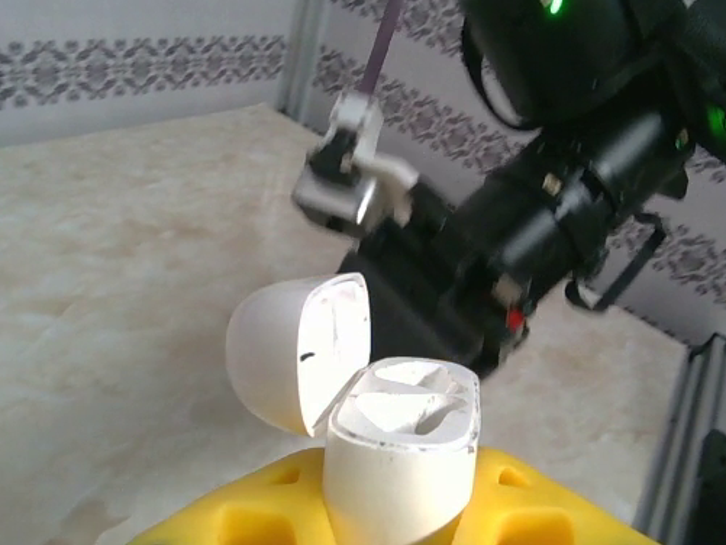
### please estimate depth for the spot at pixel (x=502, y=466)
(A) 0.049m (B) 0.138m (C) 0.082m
(C) 0.082m

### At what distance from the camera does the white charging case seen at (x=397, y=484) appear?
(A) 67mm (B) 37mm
(A) 67mm

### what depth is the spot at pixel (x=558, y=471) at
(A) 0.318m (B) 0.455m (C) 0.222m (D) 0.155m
(B) 0.455m

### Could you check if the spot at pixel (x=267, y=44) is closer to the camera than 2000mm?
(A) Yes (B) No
(A) Yes

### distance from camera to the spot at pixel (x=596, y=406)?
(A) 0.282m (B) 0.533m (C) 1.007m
(B) 0.533m

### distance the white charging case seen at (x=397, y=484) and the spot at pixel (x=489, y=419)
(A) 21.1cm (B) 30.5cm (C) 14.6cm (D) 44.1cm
(D) 44.1cm

